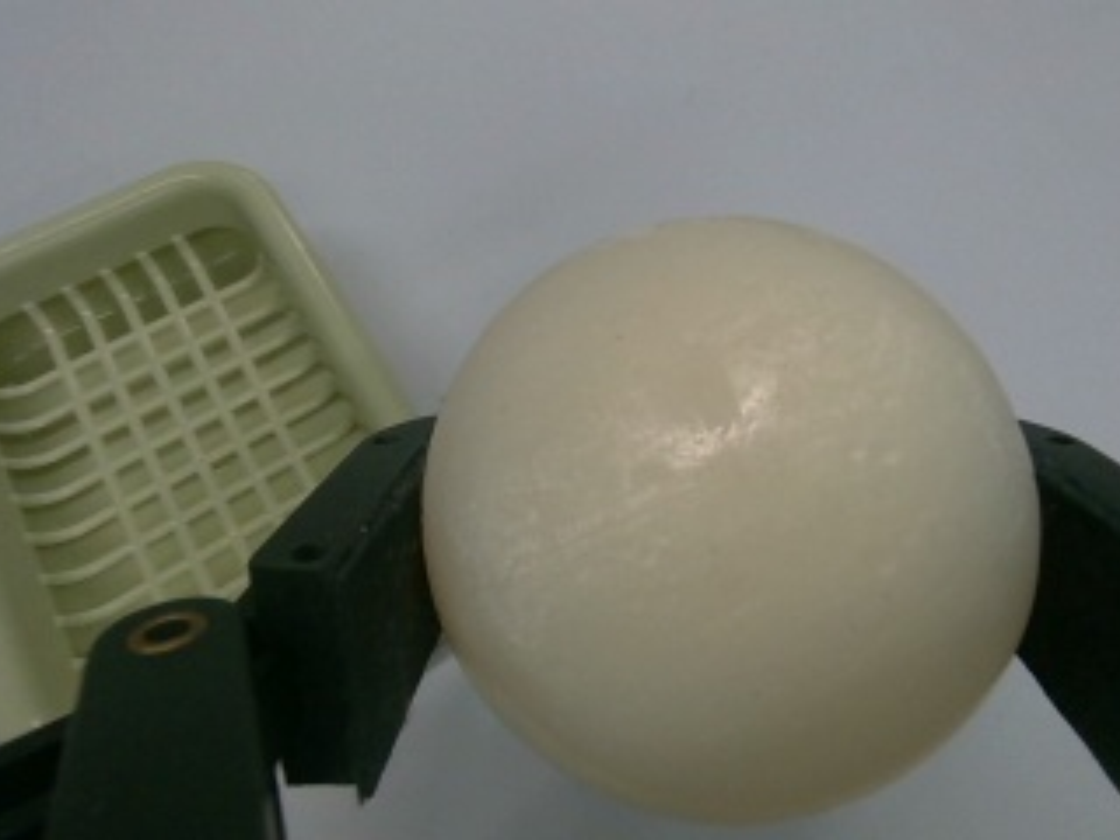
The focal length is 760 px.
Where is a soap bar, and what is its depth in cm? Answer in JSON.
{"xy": [729, 491], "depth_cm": 6.4}
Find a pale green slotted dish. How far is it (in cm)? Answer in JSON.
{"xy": [138, 372], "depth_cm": 17.2}
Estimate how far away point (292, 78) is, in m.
0.23
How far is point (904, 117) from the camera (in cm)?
23.1
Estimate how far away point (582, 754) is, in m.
0.06
